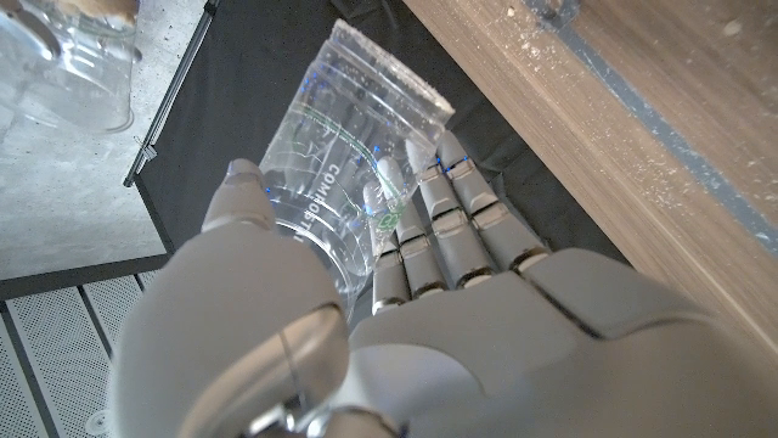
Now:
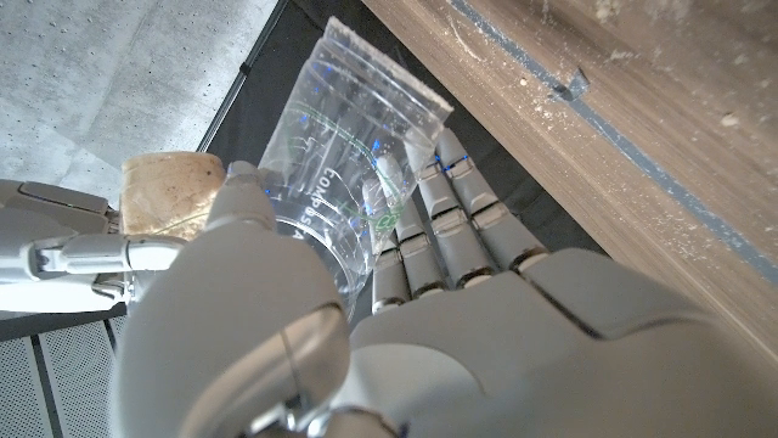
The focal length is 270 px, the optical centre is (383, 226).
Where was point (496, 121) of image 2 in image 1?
[482, 68]
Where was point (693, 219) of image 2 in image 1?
[674, 162]
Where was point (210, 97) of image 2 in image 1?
[173, 43]
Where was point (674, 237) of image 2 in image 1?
[652, 185]
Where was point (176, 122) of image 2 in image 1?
[137, 70]
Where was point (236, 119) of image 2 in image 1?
[204, 69]
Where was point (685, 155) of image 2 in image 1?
[675, 83]
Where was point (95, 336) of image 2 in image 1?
[70, 303]
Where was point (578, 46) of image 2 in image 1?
out of view
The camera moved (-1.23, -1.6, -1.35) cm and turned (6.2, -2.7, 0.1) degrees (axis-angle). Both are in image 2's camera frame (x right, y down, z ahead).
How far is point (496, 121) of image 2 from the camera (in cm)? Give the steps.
Same point in image 1: (482, 68)
Lens distortion: small, but non-square pixels can throw off triangulation
Depth by eye ≈ 39.3 cm
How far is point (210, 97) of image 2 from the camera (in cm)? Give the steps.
Same point in image 1: (173, 43)
Lens distortion: small, but non-square pixels can throw off triangulation
Depth by eye ≈ 84.2 cm
